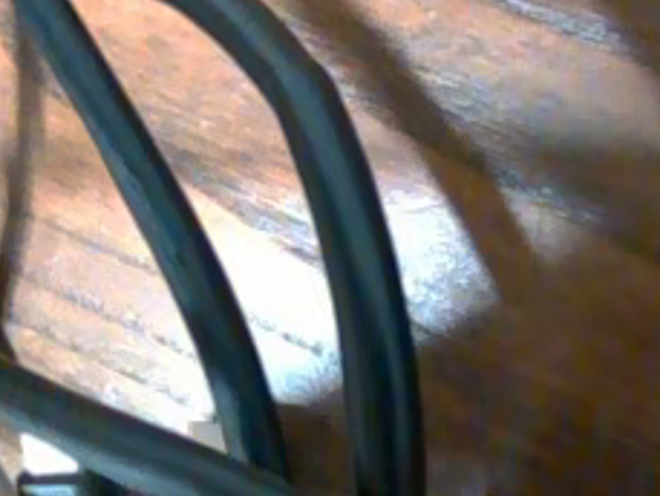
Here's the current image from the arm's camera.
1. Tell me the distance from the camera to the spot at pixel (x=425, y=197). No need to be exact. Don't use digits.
Nine centimetres.
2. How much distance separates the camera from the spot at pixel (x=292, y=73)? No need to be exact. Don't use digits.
Eight centimetres.
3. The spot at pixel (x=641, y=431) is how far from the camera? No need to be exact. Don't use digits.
Eight centimetres.
